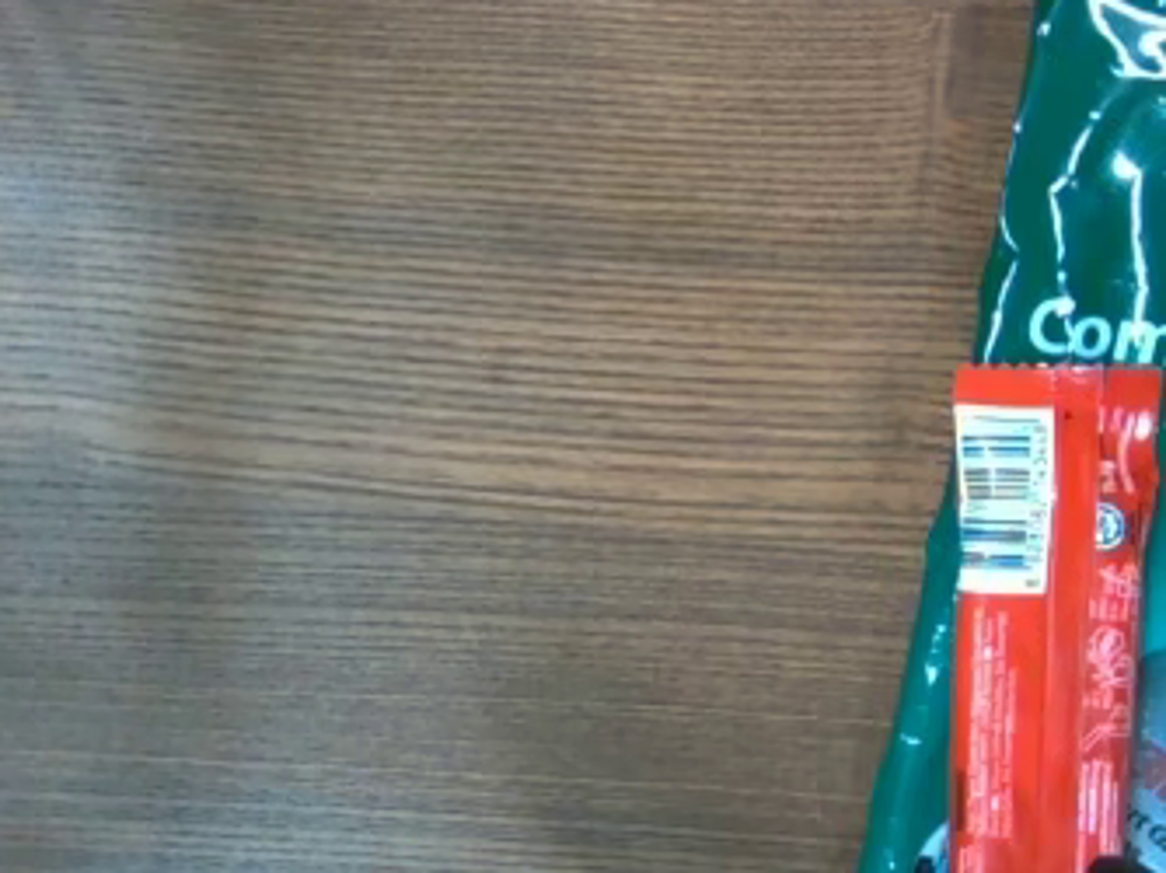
What size is the barcode strip along its longest edge?
A) 62 millimetres
B) 16 millimetres
C) 124 millimetres
D) 31 millimetres
-> D
How far away from the viewer does the barcode strip sit?
A) 193 millimetres
B) 101 millimetres
C) 52 millimetres
-> A
